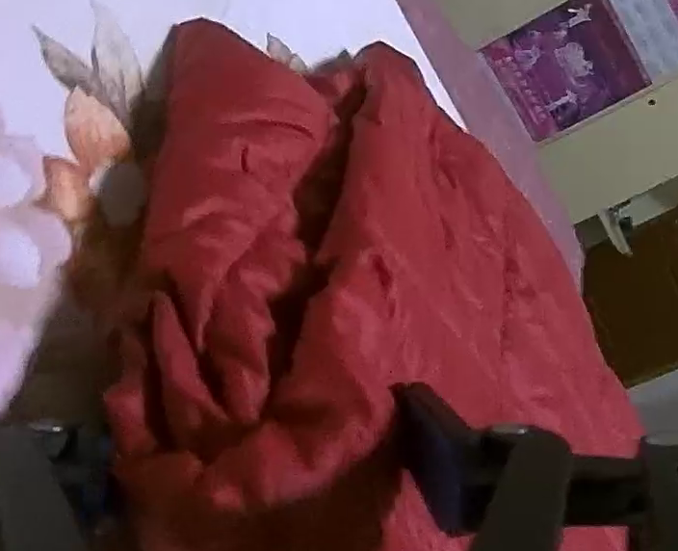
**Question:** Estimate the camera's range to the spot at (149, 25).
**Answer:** The scene depth at the spot at (149, 25) is 0.7 feet.

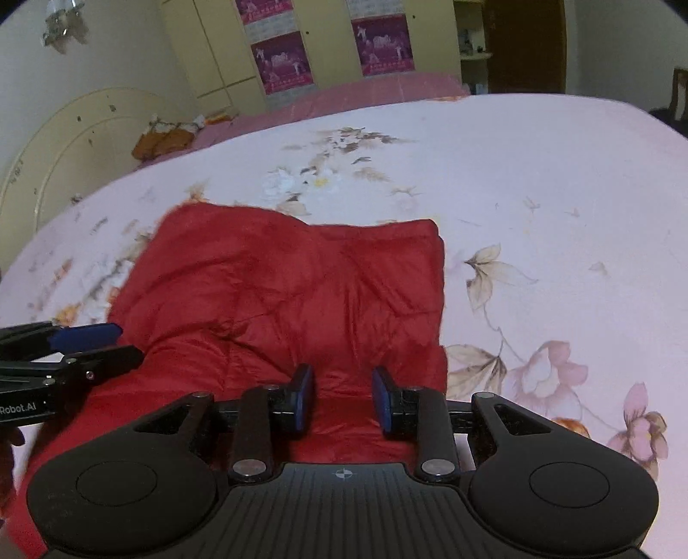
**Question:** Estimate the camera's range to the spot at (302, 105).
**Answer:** The scene depth at the spot at (302, 105) is 5.1 feet.

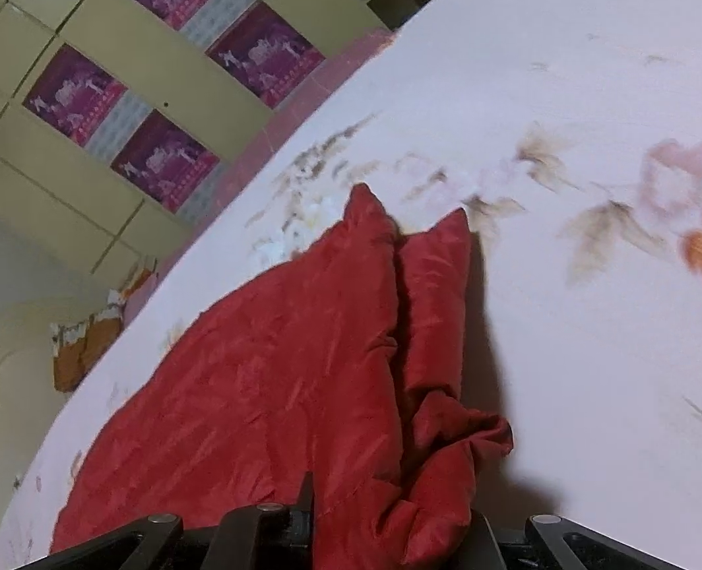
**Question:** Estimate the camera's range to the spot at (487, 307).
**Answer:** The scene depth at the spot at (487, 307) is 0.7 feet.

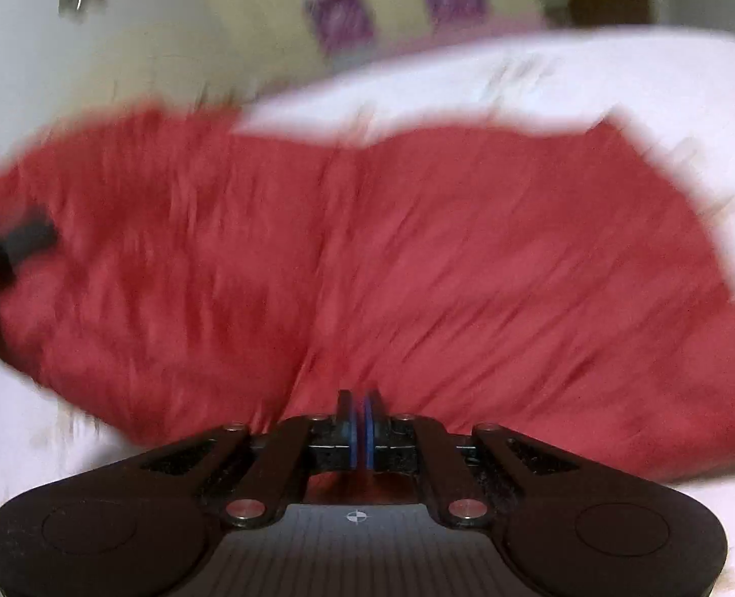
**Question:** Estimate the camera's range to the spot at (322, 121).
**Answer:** The scene depth at the spot at (322, 121) is 1.7 feet.

